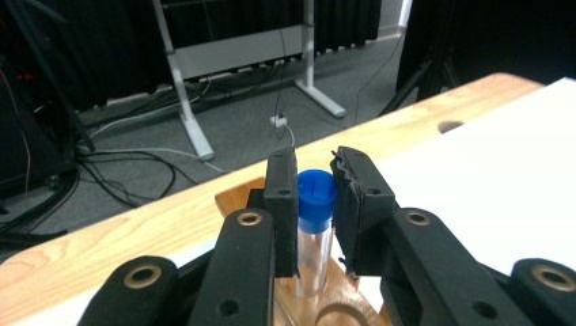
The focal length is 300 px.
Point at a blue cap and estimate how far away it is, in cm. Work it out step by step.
Location: (317, 185)
Opposite edges: (317, 170), (317, 232)
Size in pixels = 232 - 170 = 62 px
Physical size: about 2.1 cm
Depth = focal length * physical size / size in pixels = 300 * 2.1 / 62 = 10.2 cm
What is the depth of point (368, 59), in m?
2.239
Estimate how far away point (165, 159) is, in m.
1.390
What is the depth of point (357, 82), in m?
1.922
